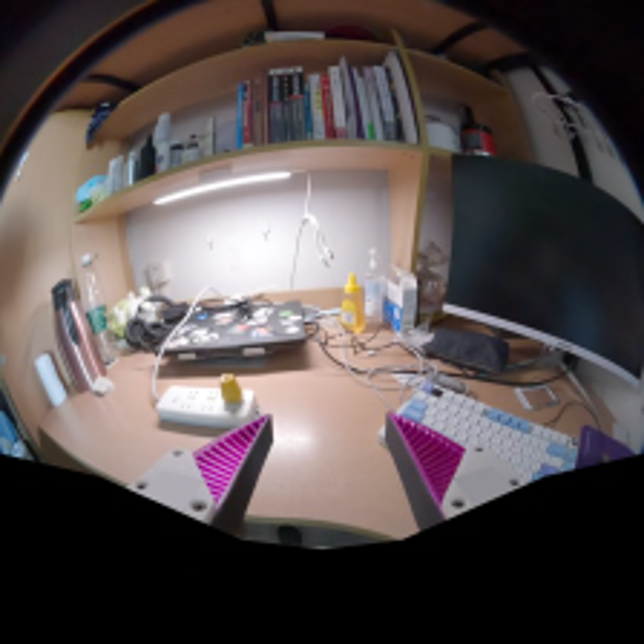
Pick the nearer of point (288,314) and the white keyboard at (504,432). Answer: The white keyboard at (504,432), I think.
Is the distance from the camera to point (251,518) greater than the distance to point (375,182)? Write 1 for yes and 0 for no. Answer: 0
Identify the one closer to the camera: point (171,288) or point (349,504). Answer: Closer: point (349,504)
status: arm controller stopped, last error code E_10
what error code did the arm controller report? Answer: the arm controller reported error code E_10.
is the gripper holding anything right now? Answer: no, nothing
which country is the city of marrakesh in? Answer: marrakesh is in morocco.
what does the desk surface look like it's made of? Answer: wood or wood laminate
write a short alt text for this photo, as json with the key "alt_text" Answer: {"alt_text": "a fisheye view of a cluttered desk with a shelf of books above it and an open gripper in front"}
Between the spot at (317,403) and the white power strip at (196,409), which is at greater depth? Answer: The spot at (317,403) is the farther one.
